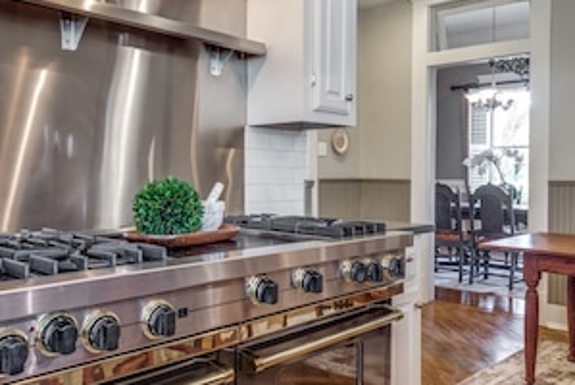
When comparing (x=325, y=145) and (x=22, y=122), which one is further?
(x=325, y=145)

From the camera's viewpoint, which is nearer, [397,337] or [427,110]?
[397,337]

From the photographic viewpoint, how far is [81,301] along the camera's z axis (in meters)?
1.09

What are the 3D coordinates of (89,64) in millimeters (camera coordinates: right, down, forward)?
(-712, -458, 1964)

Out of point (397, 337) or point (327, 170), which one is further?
point (327, 170)

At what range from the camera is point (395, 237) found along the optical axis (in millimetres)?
2028

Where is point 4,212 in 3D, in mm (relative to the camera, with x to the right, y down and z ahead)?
(-902, 64, 1738)

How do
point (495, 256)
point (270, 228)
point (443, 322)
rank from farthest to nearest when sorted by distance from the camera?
1. point (495, 256)
2. point (443, 322)
3. point (270, 228)

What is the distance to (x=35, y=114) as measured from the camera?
1.82m

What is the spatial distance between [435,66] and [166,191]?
411 cm

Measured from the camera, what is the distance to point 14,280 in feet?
3.52

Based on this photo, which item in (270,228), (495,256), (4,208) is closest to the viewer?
(4,208)

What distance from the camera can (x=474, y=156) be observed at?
846 centimetres

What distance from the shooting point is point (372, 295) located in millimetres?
1951

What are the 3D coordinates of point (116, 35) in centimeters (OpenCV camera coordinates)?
(-64, -58, 205)

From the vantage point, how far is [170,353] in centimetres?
130

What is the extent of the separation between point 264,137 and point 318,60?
449 mm

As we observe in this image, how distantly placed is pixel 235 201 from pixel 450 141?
22.5 ft

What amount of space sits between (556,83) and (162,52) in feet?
11.3

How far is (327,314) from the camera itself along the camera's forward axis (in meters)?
1.77

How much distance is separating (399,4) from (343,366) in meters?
4.31

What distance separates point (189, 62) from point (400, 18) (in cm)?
358

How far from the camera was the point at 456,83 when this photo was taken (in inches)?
337
